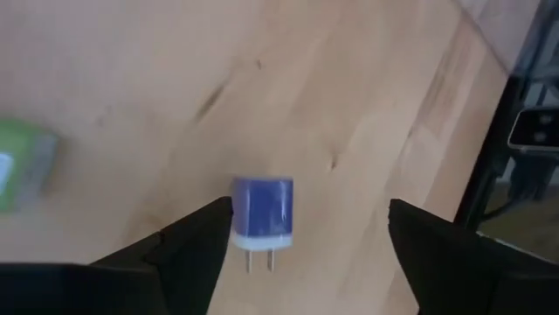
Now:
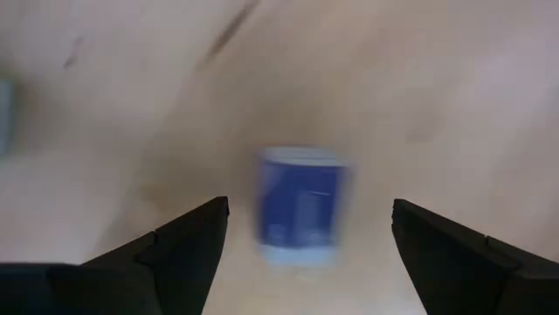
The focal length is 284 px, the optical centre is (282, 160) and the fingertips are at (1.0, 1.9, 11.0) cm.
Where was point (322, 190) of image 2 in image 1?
[278, 196]
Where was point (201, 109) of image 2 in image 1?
[191, 153]
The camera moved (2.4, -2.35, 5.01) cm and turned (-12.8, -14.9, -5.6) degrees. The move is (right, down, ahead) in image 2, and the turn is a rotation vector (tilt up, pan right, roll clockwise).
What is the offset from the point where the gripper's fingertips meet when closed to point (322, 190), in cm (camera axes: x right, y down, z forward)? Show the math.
Match in image 1: (278, 196)
Lens distortion: small
With the camera's turn undone = (278, 196) rotated by (12.8, 14.9, 5.6) degrees = (353, 135)
Shift in y = 135 - 190 = -55 px
Pixels from centre = 135 - 160 = -25 px
Depth = (focal length * move down - pixels from centre * move ahead) / shift = (284 * (-2.35) - (-25) * 5.01) / (-55) = (-667.4 - (-125.25)) / (-55) = -542.15 / (-55) = 9.9 cm
Right of the camera = (x - centre x) * depth / focal length = (322 - 282) * 9.9 / 284 = 1.4 cm
Down from the camera = (y - centre y) * depth / focal length = (190 - 160) * 9.9 / 284 = 1.0 cm
Offset = (right, down, depth) - fingertips = (1.4, 1.0, 9.9) - (1.0, 1.9, 11.0) = (0.4, -0.9, -1.1) cm
Between the fingers? maybe
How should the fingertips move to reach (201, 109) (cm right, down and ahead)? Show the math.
Match in image 1: (191, 153)
Lens distortion: small
With the camera's turn undone = (191, 153) rotated by (12.8, 14.9, 5.6) degrees = (270, 84)
Shift in x = 270 - 201 = 69 px
Pixels from centre = 270 - 282 = -12 px
Depth = (focal length * move right - pixels from centre * move ahead) / shift = (284 * 2.4 - (-12) * 5.01) / 69 = (681.6 - (-60.12)) / 69 = 741.72 / 69 = 10.7 cm
Right of the camera = (x - centre x) * depth / focal length = (201 - 282) * 10.7 / 284 = -3.1 cm
Down from the camera = (y - centre y) * depth / focal length = (109 - 160) * 10.7 / 284 = -1.9 cm
Offset = (right, down, depth) - fingertips = (-3.1, -1.9, 10.7) - (1.0, 1.9, 11.0) = (-4.1, -3.8, -0.3) cm
Between the fingers? no
